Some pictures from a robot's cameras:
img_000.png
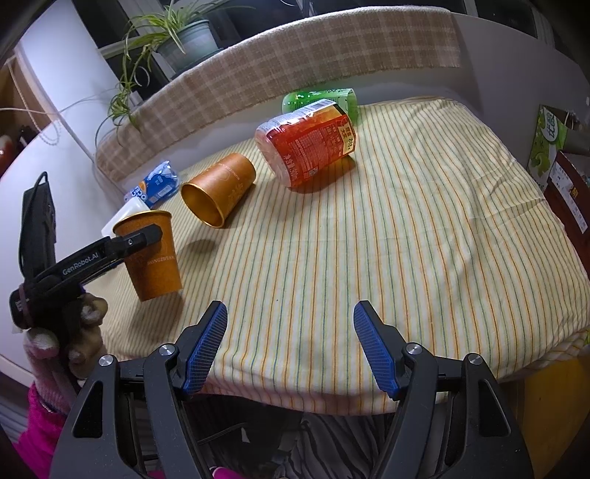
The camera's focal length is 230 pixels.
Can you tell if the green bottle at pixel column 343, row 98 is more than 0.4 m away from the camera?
No.

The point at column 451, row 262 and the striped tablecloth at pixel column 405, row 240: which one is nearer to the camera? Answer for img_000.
point at column 451, row 262

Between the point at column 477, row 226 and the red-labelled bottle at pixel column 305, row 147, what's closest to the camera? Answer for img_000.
point at column 477, row 226

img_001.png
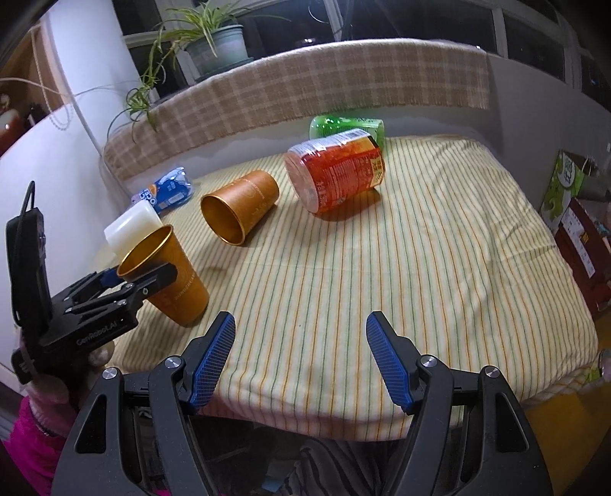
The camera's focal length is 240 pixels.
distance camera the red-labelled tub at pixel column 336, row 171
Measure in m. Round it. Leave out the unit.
0.23

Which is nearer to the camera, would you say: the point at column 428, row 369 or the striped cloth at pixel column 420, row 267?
point at column 428, row 369

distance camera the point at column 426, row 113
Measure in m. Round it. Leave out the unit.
0.34

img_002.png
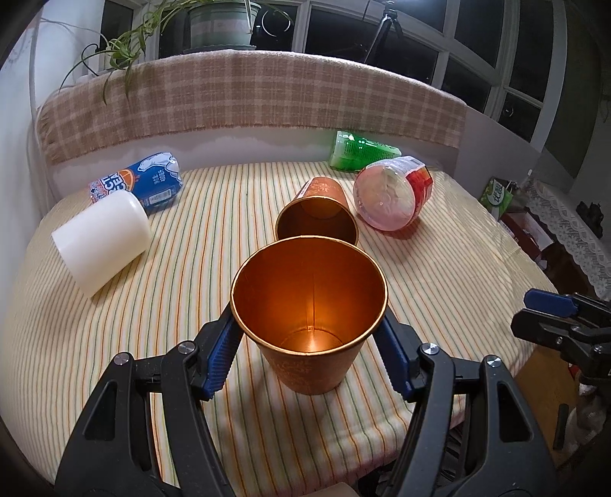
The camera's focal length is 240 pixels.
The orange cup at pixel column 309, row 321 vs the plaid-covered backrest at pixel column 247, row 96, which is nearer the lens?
orange cup

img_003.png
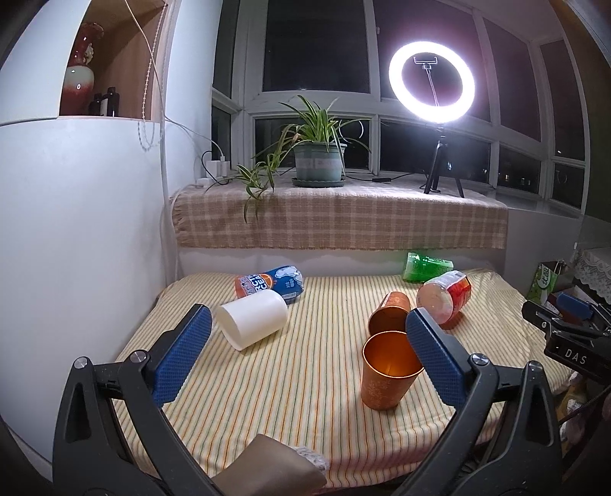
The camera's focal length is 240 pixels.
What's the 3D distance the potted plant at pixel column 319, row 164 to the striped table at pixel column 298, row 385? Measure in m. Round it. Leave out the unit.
0.50

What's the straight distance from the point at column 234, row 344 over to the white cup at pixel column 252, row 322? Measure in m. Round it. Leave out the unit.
0.05

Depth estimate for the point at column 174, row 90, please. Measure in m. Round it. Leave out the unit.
0.46

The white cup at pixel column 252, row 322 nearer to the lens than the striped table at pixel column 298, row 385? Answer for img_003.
No.

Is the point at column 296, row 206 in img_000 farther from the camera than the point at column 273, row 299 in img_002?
Yes.

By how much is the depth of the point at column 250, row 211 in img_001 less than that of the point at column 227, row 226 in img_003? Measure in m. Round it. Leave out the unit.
0.28

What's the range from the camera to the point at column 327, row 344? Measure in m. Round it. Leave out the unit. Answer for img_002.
0.16

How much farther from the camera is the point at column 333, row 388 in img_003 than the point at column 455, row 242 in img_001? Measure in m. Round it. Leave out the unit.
0.06

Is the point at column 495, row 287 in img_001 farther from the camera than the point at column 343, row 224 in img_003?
No.

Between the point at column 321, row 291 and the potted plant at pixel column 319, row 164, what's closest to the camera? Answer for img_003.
point at column 321, row 291

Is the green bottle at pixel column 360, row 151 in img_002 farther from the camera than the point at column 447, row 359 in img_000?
Yes.

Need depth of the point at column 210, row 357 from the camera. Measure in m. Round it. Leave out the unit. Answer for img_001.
0.08

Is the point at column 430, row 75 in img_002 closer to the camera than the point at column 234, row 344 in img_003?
No.

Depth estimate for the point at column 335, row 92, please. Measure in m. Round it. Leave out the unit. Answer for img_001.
0.34

